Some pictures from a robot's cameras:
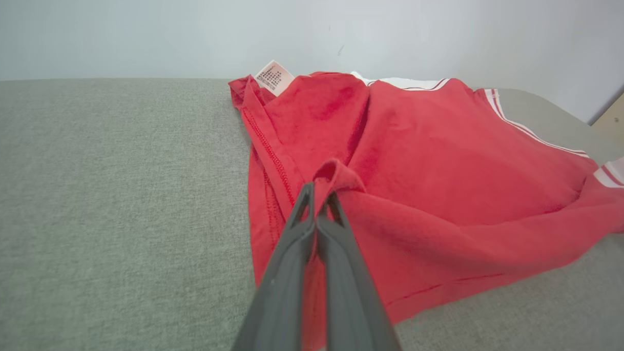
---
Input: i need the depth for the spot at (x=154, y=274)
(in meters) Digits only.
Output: 0.130
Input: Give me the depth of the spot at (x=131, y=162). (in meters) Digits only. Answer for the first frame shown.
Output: 0.182
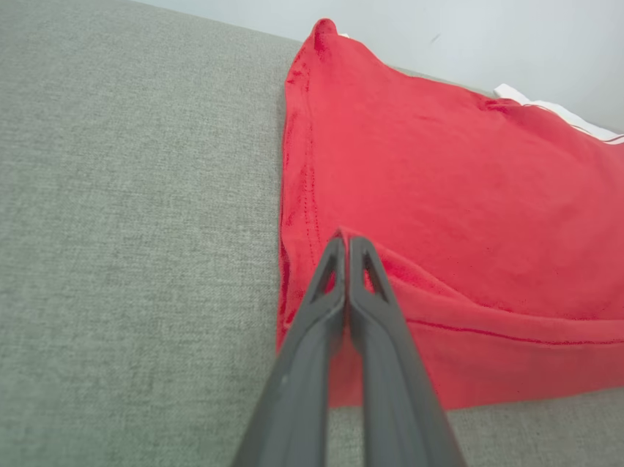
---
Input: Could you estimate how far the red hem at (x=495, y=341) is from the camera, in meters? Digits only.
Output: 0.151
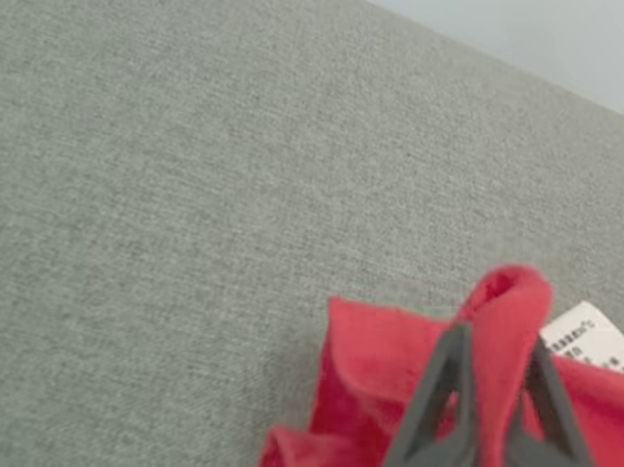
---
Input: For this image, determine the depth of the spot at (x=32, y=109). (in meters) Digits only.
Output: 0.198
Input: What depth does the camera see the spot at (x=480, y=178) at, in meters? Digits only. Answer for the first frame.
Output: 0.244
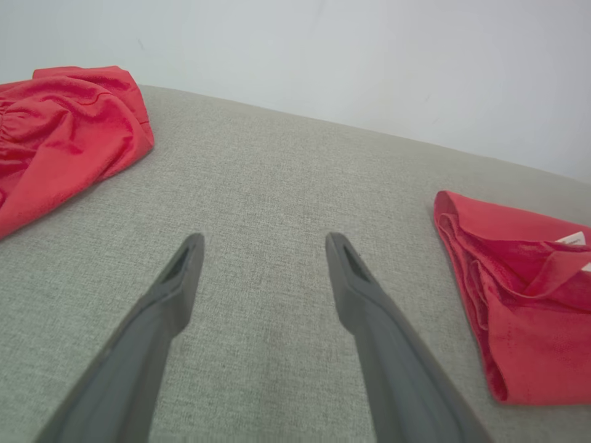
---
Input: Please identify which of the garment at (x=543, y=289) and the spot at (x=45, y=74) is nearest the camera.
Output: garment at (x=543, y=289)
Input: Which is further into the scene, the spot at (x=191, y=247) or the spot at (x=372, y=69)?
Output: spot at (x=372, y=69)
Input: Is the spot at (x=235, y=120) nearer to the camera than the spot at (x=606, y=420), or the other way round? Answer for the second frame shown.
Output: spot at (x=606, y=420)
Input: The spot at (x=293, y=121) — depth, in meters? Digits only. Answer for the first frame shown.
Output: 0.235
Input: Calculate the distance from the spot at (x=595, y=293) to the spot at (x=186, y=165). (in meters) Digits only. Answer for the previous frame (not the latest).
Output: 0.126
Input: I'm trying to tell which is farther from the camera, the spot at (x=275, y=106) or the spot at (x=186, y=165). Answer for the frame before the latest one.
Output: spot at (x=275, y=106)
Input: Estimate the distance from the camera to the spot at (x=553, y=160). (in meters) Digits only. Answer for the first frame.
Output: 0.308
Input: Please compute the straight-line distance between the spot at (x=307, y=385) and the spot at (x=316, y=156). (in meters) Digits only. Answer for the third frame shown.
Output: 0.083
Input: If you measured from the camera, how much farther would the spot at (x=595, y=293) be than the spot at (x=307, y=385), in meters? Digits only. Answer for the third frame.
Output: 0.060
